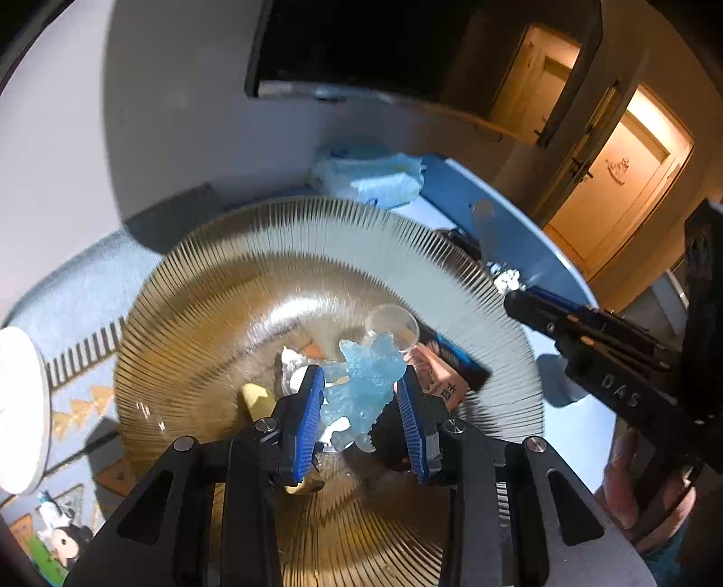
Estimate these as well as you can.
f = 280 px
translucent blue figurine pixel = (362, 398)
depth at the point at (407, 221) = 23 centimetres.
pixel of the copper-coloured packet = (441, 379)
